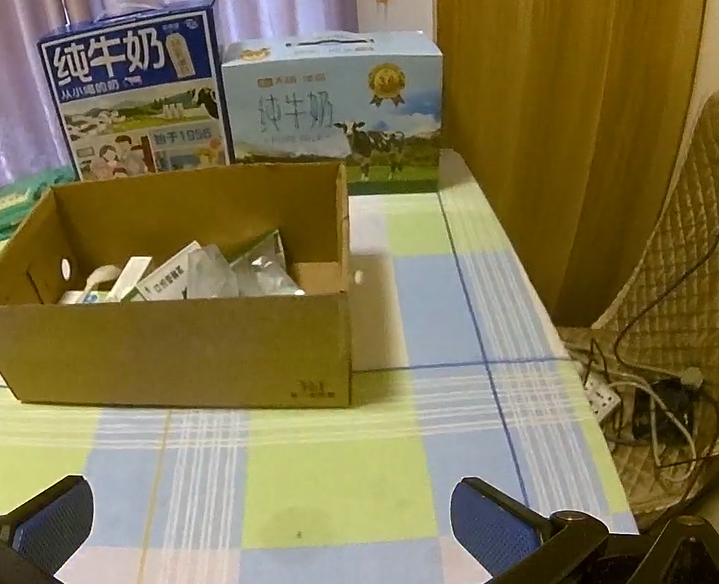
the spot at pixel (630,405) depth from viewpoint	877 mm
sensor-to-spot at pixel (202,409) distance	477 mm
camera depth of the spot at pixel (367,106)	683 mm
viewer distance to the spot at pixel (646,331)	947 mm
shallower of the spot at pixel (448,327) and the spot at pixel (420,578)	The spot at pixel (420,578)
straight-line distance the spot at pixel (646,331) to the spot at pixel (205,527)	882 mm
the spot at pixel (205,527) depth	386 mm
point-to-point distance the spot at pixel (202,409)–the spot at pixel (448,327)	261 mm
